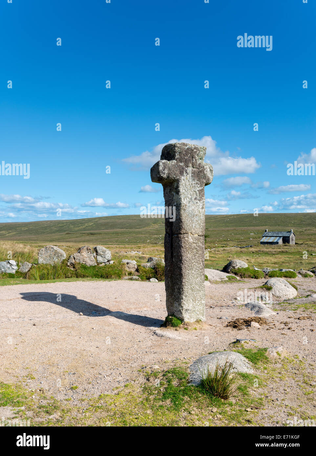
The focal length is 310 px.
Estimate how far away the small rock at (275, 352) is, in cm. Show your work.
Opposite edges: (267, 352), (284, 350)
Actual size ≈ 36.4 cm
Size in the image = sqrt((284 - 267)^2 + (352 - 350)^2) = 17 px
Depth = focal length * actual size / size in the image = 310 * 36.4 / 17 = 663.8 cm
